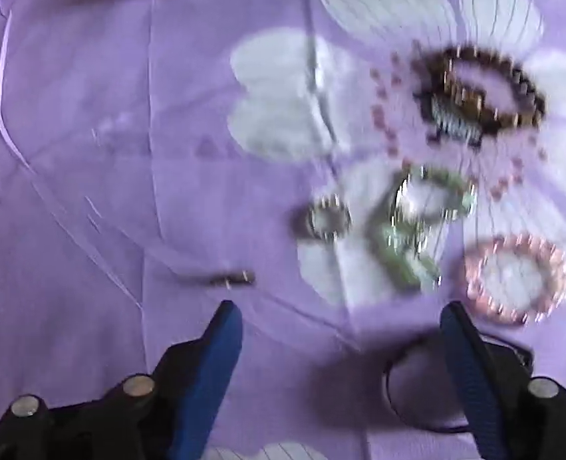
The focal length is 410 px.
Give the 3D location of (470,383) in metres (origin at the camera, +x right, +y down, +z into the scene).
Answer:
(0.045, 0.039, 0.089)

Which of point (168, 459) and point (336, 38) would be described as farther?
point (336, 38)

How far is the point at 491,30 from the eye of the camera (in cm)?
21.9

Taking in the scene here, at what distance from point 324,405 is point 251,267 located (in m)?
0.080

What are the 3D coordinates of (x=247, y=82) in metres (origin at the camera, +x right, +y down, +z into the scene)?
(-0.023, -0.087, 0.232)

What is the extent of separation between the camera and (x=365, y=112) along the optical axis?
0.219 m

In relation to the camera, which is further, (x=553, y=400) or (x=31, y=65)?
(x=31, y=65)

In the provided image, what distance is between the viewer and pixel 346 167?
21.4cm

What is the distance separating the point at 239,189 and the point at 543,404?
18.2cm

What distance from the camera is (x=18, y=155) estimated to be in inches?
9.74

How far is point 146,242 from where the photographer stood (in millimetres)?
221

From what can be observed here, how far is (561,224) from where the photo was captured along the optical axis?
19.1 cm

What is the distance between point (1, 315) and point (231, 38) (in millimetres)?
241

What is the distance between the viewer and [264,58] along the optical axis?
0.234 m

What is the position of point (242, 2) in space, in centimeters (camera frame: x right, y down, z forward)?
(-3.2, -15.2, 24.6)

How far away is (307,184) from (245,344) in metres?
0.089

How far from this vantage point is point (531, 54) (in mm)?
212

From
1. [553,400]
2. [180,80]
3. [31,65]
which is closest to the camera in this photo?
[553,400]

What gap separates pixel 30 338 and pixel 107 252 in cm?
8.3

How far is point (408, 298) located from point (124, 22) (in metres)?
0.266

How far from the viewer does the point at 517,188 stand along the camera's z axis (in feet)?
0.652

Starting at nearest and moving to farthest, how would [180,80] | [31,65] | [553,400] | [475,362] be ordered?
[553,400], [475,362], [180,80], [31,65]
